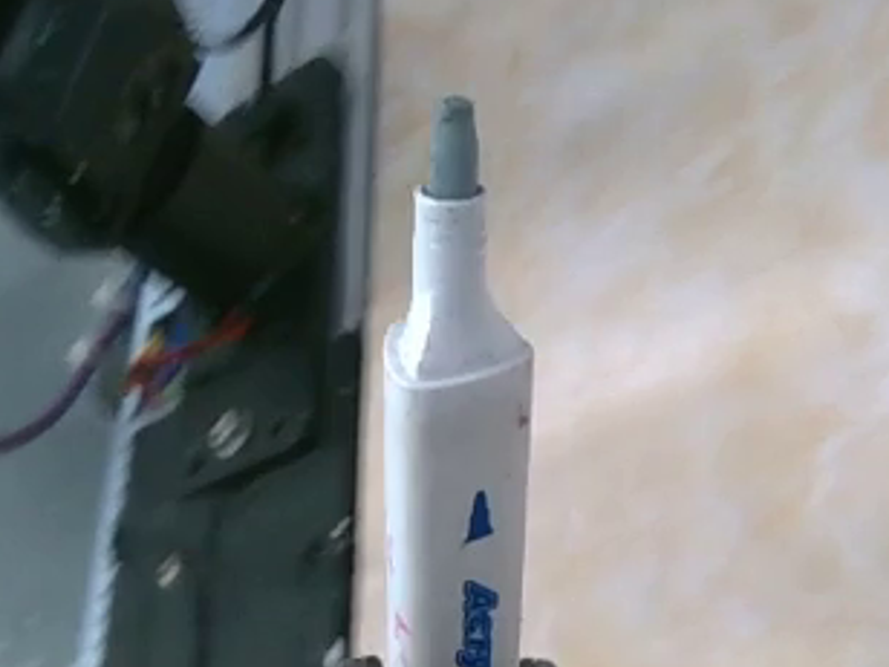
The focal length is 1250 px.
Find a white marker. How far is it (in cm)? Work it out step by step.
Location: (451, 356)
Edges: (388, 580), (520, 580)
Span in pixels = 520 - 388 = 132 px
Real span ≈ 1.1 cm
Distance from the camera = focal length * real span / span in pixels = 1250 * 1.1 / 132 = 10.4 cm
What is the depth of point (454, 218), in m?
0.090
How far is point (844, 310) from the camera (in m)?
0.329
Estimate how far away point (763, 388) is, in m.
0.334
